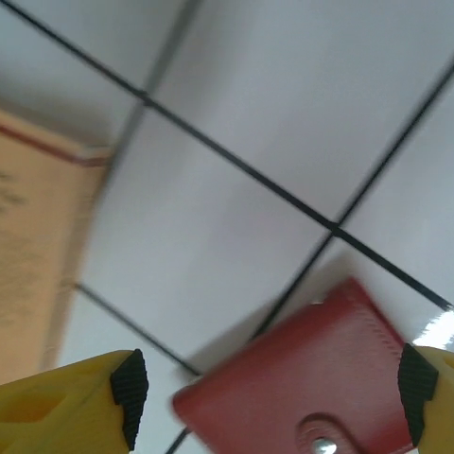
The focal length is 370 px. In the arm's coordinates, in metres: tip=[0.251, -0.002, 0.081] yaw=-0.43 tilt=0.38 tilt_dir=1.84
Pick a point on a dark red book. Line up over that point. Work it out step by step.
Dark red book: at (292, 378)
Spot straight below the gripper: (312, 280)
Error right in the picture: about -0.007 m
Error up in the picture: about -0.040 m
Picture right, in the arm's axes = (cos(yaw), sin(yaw)) = (cos(-0.43), sin(-0.43)) = (0.909, -0.417)
Picture up, in the arm's axes = (-sin(yaw), cos(yaw)) = (0.417, 0.909)
Move = error right * picture right + error up * picture up = -0.007 * (0.909, -0.417) + (-0.040) * (0.417, 0.909) = (-0.023, -0.033) m
Goal = tip + move = (0.251, -0.002) + (-0.023, -0.033) = (0.228, -0.035) m
Distance to move = sqrt((-0.023)^2 + (-0.033)^2) = 0.040 m
Already lined up (within 0.02 m)? 0.040 >= 0.02, so no
